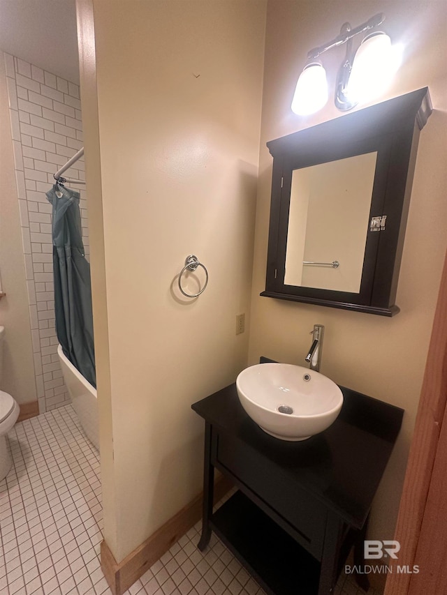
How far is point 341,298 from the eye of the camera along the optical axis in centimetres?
100

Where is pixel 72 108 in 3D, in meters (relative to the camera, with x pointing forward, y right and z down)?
(1.96, -1.21, -1.53)

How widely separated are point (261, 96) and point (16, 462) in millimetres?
2691

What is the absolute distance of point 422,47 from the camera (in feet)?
2.66

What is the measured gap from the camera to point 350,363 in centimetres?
107

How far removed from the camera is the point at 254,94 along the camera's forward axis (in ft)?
4.01

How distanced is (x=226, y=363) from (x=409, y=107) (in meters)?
1.27

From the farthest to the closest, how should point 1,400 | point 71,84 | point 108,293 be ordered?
point 71,84, point 1,400, point 108,293

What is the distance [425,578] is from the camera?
384 mm

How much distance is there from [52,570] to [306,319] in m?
1.62

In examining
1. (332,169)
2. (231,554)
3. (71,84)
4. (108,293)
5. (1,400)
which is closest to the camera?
(108,293)

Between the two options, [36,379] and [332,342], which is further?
[36,379]

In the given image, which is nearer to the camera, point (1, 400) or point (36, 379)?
point (1, 400)

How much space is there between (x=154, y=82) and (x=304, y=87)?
0.60 m

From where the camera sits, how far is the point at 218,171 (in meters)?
1.11

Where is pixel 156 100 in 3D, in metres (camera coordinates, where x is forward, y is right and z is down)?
(0.86, -0.24, -0.69)

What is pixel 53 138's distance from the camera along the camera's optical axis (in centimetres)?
190

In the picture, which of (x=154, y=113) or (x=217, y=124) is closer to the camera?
(x=154, y=113)

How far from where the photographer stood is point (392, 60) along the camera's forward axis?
2.82ft

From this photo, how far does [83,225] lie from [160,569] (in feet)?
7.78

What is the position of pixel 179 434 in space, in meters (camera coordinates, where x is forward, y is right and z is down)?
(1.17, -0.21, 0.66)

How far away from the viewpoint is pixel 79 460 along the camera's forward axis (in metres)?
1.68

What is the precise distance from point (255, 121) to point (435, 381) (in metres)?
1.37
